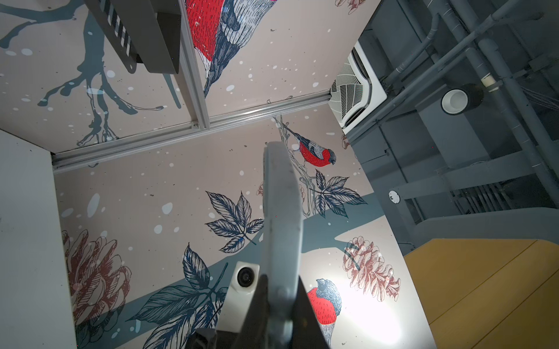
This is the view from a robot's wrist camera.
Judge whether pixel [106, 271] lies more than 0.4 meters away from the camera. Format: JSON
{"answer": true}
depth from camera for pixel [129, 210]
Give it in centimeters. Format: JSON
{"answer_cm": 59.4}
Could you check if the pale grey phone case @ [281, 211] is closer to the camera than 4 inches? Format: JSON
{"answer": true}
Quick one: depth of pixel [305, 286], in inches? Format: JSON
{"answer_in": 24.6}
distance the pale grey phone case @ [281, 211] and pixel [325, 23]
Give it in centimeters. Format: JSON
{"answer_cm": 62.5}
